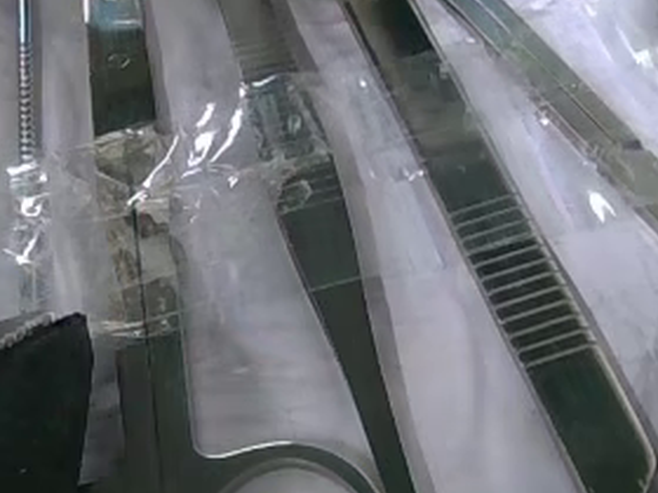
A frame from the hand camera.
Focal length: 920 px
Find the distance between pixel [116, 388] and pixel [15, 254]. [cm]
2.3 centimetres
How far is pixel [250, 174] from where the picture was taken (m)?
0.116 metres
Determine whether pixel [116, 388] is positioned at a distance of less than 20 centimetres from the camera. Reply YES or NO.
YES
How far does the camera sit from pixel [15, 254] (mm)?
109 millimetres
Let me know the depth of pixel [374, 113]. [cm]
12.1 centimetres
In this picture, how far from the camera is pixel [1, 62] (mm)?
129 millimetres
